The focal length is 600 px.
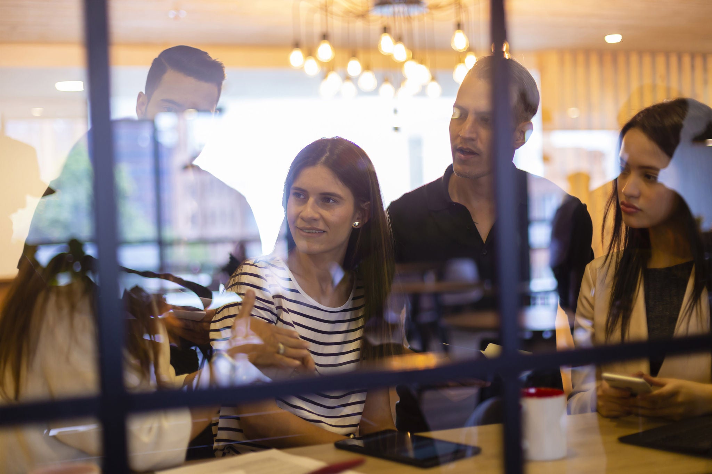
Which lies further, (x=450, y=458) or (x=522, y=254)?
(x=522, y=254)

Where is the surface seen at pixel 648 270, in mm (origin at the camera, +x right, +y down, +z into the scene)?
(532, 61, 1086)

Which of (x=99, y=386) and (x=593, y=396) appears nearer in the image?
(x=99, y=386)

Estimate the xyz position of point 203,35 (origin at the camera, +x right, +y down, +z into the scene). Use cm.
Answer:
(-105, -138, 409)

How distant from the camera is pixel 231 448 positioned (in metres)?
1.00

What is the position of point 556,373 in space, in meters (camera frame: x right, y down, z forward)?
(0.38, 0.26, 1.12)

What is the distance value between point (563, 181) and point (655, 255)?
4172 millimetres

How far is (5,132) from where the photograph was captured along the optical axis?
392cm

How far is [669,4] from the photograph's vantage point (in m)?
3.27

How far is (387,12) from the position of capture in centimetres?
376

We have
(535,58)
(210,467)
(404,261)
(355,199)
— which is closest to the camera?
(210,467)

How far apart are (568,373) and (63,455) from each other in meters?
0.85

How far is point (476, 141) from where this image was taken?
55.5 inches

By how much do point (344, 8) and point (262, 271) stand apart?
316 cm

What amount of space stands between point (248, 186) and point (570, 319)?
113 inches

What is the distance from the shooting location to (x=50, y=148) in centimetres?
373

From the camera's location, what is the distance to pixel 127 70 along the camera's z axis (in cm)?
388

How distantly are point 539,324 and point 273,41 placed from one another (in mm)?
3431

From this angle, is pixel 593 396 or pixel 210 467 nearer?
pixel 210 467

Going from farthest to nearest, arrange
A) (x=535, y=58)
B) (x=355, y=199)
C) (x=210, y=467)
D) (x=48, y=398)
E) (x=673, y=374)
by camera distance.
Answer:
(x=535, y=58)
(x=355, y=199)
(x=673, y=374)
(x=210, y=467)
(x=48, y=398)

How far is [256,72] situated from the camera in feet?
14.7

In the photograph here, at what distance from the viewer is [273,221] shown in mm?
2307

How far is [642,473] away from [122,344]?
2.25 ft
